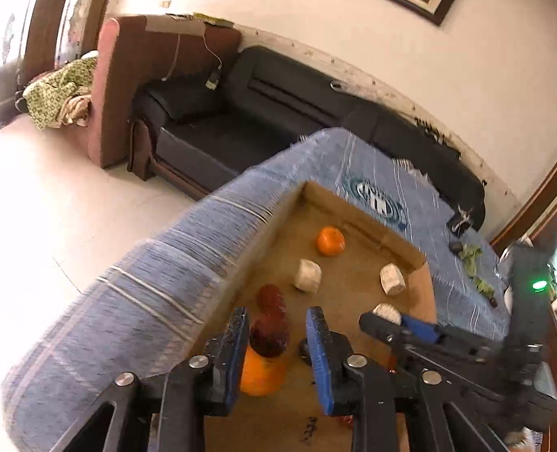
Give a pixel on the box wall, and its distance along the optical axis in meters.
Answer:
(239, 267), 0.175 meters

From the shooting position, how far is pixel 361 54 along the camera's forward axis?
48.86 inches

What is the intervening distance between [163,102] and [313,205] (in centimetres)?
111.1

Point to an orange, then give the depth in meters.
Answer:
[261, 375], 0.131 meters

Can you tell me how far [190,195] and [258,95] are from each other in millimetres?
721

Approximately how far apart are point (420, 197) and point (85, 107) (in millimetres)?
1602

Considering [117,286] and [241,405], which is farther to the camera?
[117,286]

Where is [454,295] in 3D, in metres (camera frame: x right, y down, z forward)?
(0.286, 0.106, 0.321)

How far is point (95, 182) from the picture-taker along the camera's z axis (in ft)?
3.728

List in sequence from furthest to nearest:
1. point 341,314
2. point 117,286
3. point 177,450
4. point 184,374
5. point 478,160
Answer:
point 478,160 → point 341,314 → point 117,286 → point 184,374 → point 177,450

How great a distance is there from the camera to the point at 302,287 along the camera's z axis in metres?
0.211

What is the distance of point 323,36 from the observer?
1.264 metres

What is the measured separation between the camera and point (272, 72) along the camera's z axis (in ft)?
4.267

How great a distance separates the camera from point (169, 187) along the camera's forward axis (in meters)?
1.331

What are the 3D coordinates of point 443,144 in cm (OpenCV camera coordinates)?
(101.1, -52.8, 124.2)

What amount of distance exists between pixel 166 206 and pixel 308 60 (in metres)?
1.264

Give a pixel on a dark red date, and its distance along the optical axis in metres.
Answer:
(269, 334), 0.140 metres

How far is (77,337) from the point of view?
0.113m

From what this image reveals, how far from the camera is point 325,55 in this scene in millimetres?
1327

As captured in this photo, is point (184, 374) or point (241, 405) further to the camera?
point (241, 405)

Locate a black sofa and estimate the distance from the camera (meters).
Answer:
(239, 109), 1.380 meters
